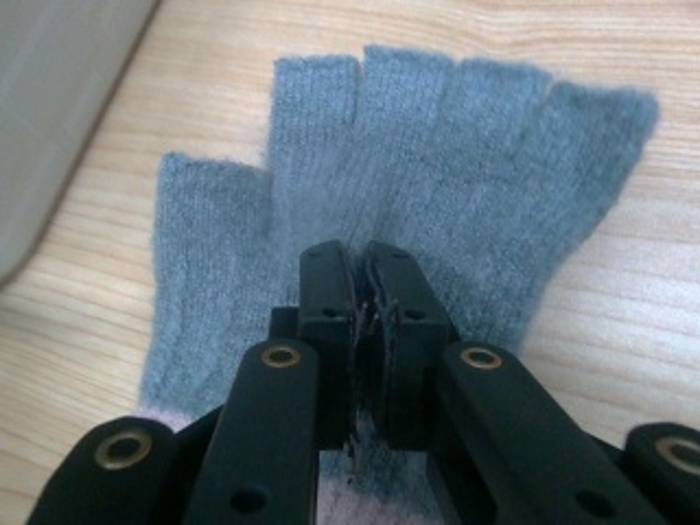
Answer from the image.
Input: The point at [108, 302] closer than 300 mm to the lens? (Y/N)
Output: Y.
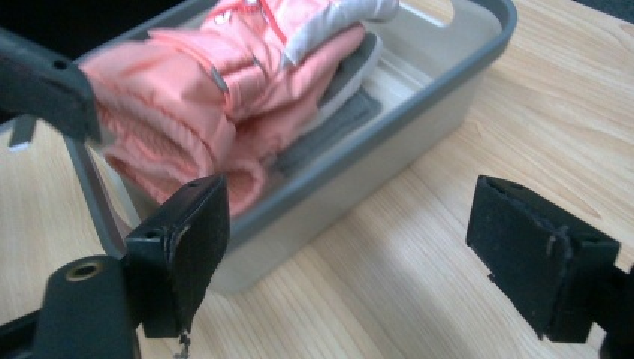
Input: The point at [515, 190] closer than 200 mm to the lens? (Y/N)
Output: Y.
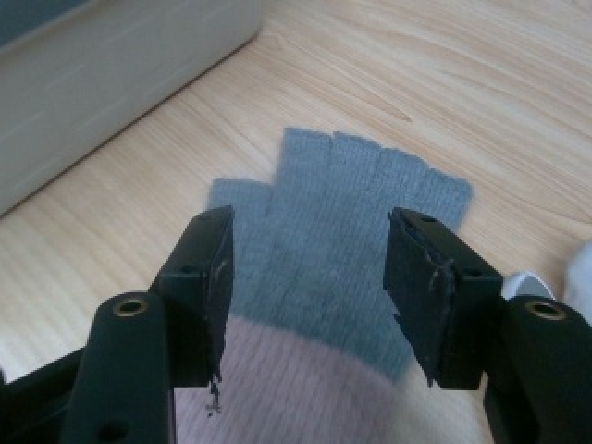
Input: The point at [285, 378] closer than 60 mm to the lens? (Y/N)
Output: N.
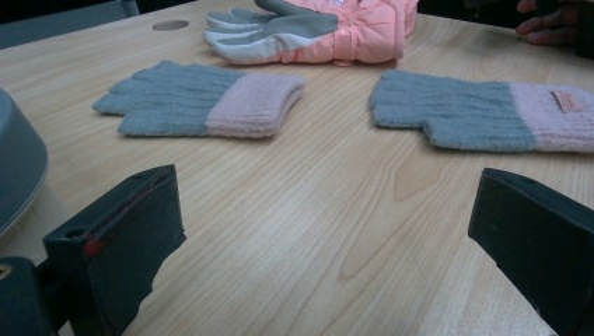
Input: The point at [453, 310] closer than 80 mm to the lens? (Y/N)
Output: N.
